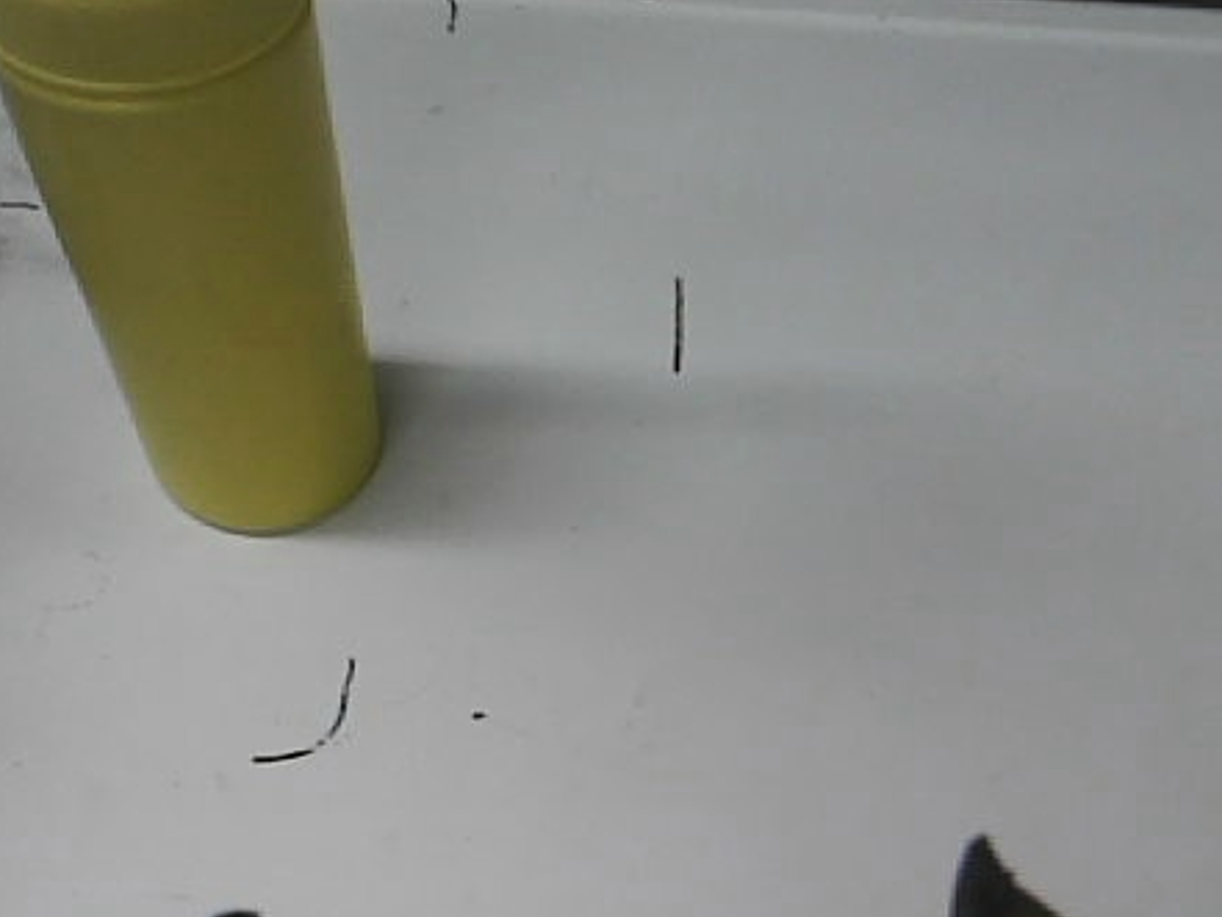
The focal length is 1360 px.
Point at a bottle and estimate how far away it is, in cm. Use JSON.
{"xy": [195, 228], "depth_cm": 27.4}
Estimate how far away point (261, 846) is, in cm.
32.8
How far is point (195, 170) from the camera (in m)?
0.262
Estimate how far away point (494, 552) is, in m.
0.373
